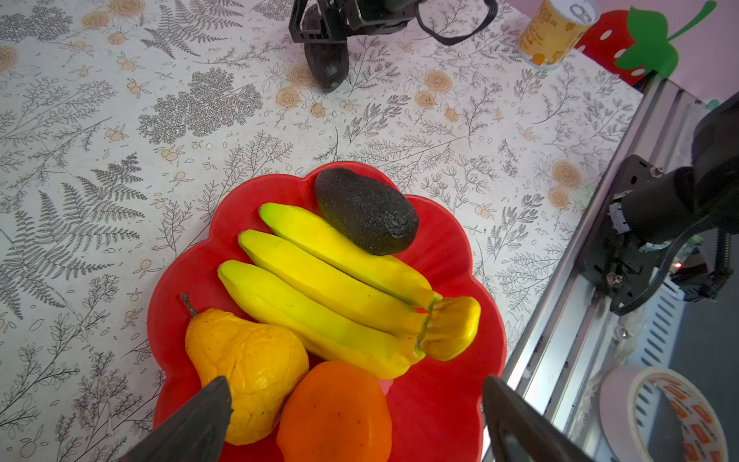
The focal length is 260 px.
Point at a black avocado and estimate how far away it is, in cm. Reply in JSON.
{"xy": [327, 56], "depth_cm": 27.8}
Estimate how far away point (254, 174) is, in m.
0.273
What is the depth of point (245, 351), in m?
0.161
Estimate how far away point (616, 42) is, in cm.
40.7
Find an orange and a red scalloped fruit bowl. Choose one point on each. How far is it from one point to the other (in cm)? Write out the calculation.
Orange: at (337, 424), depth ≈ 14.7 cm
Red scalloped fruit bowl: at (435, 398), depth ≈ 19.7 cm
Offset across the image ≈ 7.1 cm
Depth offset = 19.7 - 14.7 = 5.0 cm
Total distance = sqrt(offset across the image^2 + depth offset^2) = sqrt(7.1^2 + 5.0^2) = 8.7 cm
